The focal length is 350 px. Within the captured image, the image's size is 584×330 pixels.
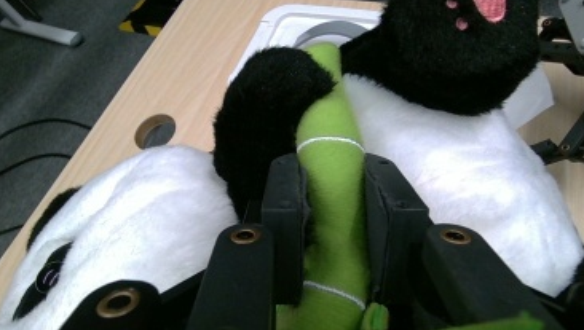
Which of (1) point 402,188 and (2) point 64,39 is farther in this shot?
(2) point 64,39

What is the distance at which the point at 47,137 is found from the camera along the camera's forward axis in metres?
1.328

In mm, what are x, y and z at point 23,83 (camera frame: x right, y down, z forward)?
(-1159, -351, 1511)

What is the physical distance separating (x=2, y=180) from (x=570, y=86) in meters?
1.612

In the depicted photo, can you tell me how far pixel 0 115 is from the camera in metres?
1.434

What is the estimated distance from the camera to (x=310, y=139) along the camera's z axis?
10.3 cm

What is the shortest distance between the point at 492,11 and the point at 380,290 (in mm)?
110

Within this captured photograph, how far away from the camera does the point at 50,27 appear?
1619 mm

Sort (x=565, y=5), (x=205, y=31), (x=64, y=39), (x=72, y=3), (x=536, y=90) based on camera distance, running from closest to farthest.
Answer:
(x=565, y=5) → (x=536, y=90) → (x=205, y=31) → (x=64, y=39) → (x=72, y=3)

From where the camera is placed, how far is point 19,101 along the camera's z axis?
1459 millimetres

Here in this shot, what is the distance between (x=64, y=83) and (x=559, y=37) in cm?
168.4

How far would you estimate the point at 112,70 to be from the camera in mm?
1455

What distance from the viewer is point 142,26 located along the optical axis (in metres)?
1.569

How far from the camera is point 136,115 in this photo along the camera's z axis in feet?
1.355

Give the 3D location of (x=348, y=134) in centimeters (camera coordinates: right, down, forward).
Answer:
(1.7, -0.9, 10.4)

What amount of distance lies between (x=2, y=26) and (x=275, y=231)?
2272 millimetres

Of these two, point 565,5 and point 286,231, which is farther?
point 565,5
